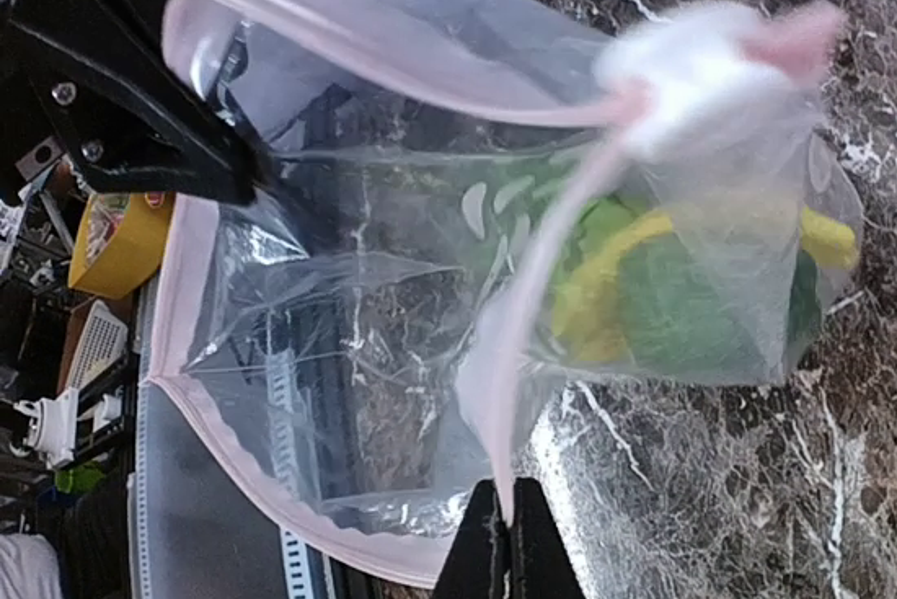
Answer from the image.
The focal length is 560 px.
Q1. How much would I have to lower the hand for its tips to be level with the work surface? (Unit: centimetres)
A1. 26.3

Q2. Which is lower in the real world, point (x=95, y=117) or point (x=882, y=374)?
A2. point (x=882, y=374)

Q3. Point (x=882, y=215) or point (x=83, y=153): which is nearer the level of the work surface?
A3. point (x=882, y=215)

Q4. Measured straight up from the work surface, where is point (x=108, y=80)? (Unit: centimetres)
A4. 33.7

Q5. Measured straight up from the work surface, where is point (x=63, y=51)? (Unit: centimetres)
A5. 35.0

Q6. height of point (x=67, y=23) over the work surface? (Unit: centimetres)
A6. 35.2

